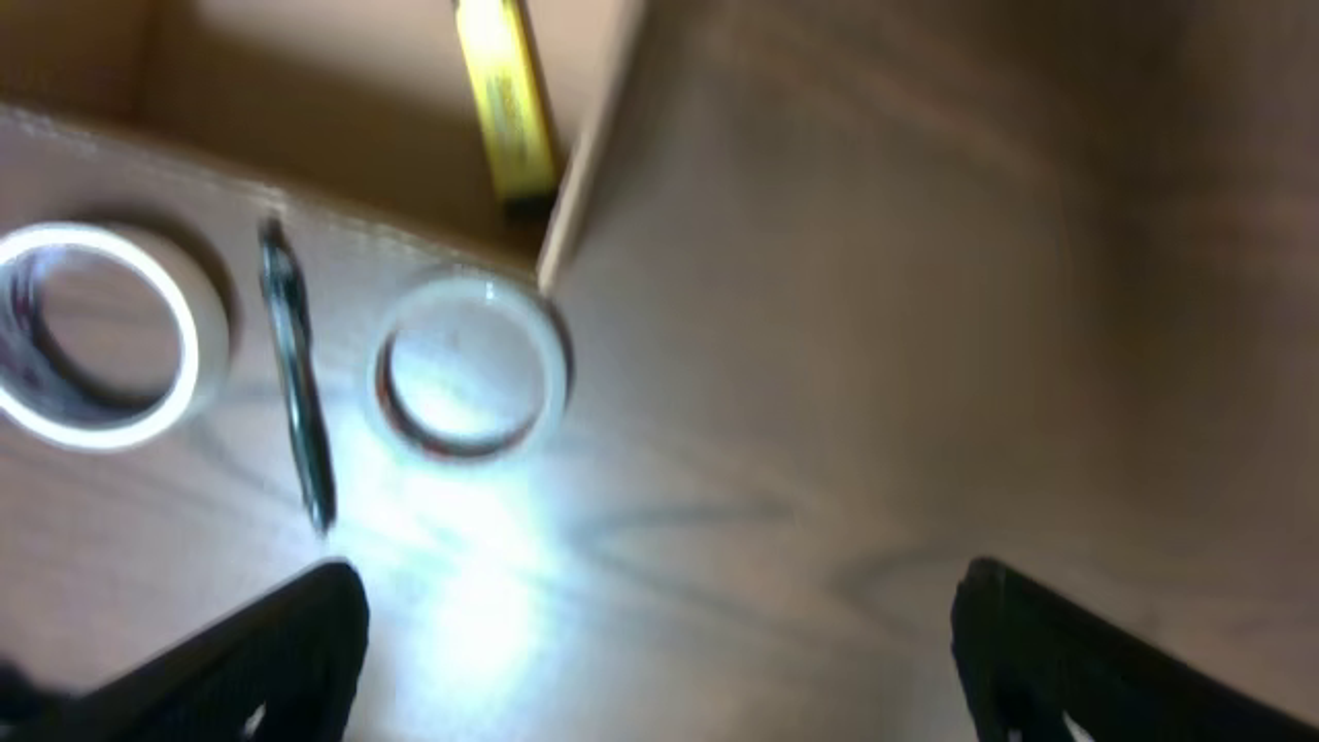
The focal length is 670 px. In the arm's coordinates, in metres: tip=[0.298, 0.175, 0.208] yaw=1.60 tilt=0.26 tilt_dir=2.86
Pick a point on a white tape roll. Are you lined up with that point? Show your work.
White tape roll: pixel (85, 423)
Spot straight below the gripper: (618, 358)
Offset right in the picture ~ -0.233 m
Offset up in the picture ~ -0.025 m
Picture right, in the arm's axes = (cos(yaw), sin(yaw)) = (cos(1.60), sin(1.60)) = (-0.029, 1.000)
Picture up, in the arm's axes = (-sin(yaw), cos(yaw)) = (-1.000, -0.029)
Move = offset right * picture right + offset up * picture up = -0.233 * (-0.029, 1.000) + (-0.025) * (-1.000, -0.029) = (0.032, -0.232) m
Goal = tip + move = (0.298, 0.175) + (0.032, -0.232) = (0.330, -0.057) m
Distance to move = sqrt(0.032**2 + (-0.232)**2) = 0.234 m
Lined up (within 0.02 m)? 0.234 >= 0.02, so no
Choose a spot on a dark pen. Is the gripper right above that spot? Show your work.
Dark pen: pixel (281, 275)
Spot straight below the gripper: (618, 358)
Offset right in the picture ~ -0.147 m
Offset up in the picture ~ 0.038 m
Picture right, in the arm's axes = (cos(yaw), sin(yaw)) = (cos(1.60), sin(1.60)) = (-0.029, 1.000)
Picture up, in the arm's axes = (-sin(yaw), cos(yaw)) = (-1.000, -0.029)
Move = offset right * picture right + offset up * picture up = -0.147 * (-0.029, 1.000) + 0.038 * (-1.000, -0.029) = (-0.034, -0.148) m
Goal = tip + move = (0.298, 0.175) + (-0.034, -0.148) = (0.264, 0.027) m
Distance to move = sqrt((-0.034)**2 + (-0.148)**2) = 0.152 m
Lined up (within 0.02 m)? 0.152 >= 0.02, so no
